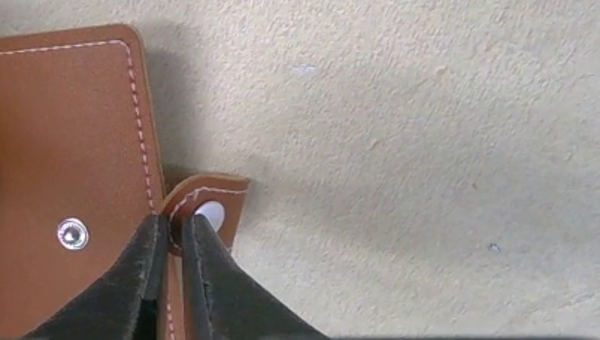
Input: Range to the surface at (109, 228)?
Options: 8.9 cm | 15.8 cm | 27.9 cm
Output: 15.8 cm
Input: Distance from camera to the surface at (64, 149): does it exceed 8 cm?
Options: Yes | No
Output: Yes
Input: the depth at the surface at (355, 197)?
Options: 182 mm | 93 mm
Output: 182 mm
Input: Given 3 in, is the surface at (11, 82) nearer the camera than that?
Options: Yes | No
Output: No
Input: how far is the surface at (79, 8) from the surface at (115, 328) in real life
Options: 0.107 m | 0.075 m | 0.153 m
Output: 0.107 m
